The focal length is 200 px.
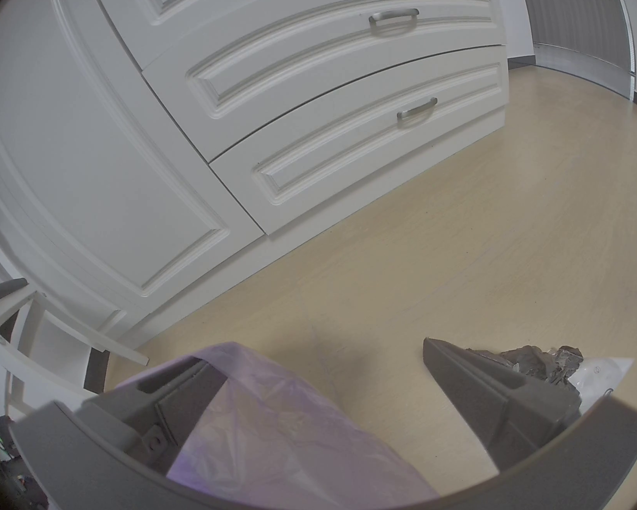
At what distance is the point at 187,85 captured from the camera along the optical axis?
0.197 meters

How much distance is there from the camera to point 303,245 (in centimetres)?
46.7

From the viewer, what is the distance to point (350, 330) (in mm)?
304

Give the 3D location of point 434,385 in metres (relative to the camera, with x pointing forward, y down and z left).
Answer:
(0.206, 0.168, -0.144)

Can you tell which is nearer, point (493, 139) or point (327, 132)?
point (327, 132)

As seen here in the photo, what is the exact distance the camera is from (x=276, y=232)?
422mm

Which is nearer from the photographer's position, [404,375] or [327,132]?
[404,375]

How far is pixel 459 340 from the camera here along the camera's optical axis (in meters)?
0.222

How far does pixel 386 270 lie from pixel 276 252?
0.249 meters

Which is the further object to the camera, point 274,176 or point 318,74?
point 274,176

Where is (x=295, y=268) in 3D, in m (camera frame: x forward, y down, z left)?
(0.435, 0.030, 0.051)

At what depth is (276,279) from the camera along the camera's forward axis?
0.442 meters

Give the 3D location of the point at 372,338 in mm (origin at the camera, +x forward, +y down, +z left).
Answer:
(280, 124, -80)

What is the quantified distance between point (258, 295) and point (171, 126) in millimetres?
360

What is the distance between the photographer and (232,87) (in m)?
0.221

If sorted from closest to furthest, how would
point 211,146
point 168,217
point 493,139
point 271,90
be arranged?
1. point 271,90
2. point 211,146
3. point 168,217
4. point 493,139

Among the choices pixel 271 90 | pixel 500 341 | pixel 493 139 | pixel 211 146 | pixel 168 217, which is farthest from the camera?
pixel 493 139

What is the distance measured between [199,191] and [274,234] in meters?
0.175

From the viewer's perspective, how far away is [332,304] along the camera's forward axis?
346mm

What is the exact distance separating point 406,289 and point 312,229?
0.242 metres

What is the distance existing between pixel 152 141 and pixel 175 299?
0.376 metres

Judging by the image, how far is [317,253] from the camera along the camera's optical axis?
0.435 metres

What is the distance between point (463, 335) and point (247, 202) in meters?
0.406
